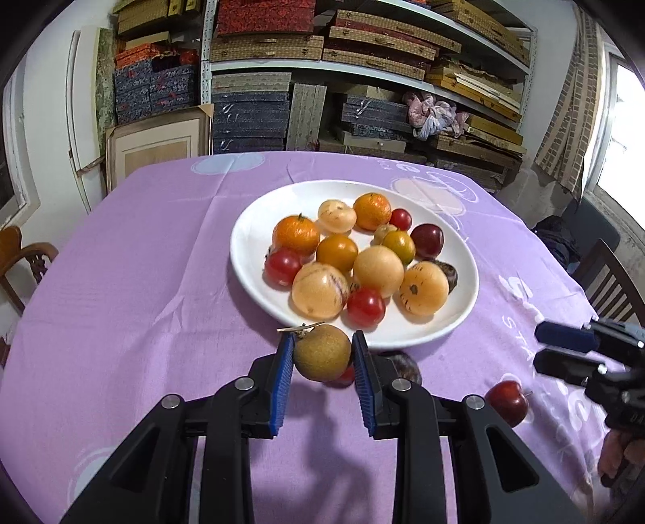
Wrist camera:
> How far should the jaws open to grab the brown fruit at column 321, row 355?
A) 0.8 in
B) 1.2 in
B) 1.2 in
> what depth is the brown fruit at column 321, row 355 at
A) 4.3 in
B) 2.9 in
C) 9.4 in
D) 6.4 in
A) 4.3 in
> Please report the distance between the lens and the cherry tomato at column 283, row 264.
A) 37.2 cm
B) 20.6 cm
B) 20.6 cm
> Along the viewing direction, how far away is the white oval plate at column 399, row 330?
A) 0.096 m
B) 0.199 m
B) 0.199 m
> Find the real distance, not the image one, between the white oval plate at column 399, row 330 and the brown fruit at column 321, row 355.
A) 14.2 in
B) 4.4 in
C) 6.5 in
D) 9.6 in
B) 4.4 in
